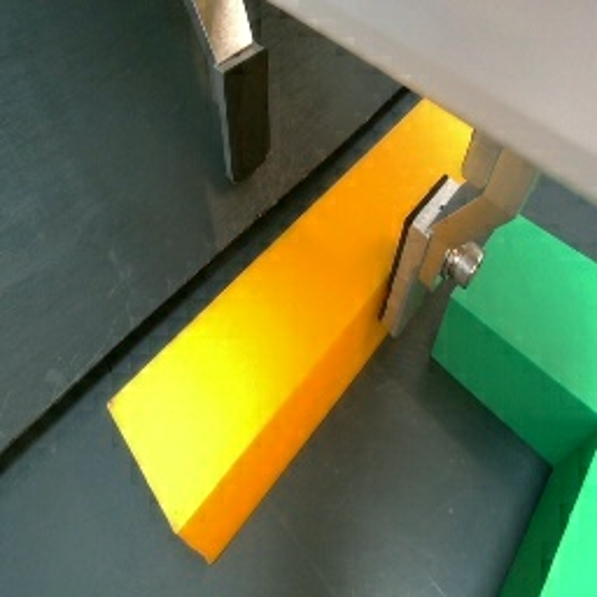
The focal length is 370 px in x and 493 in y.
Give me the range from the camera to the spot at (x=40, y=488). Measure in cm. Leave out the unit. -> 13.1
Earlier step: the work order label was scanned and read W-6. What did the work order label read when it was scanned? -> W-6
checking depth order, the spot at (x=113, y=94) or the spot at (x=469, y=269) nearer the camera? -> spot at (x=469, y=269)
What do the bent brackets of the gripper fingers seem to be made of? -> Metal
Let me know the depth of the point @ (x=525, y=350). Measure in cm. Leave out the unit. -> 11.3
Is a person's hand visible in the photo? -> No, there is no hand in view.
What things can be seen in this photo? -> Yellow-orange bar, green block, gripper fingers, dark surface
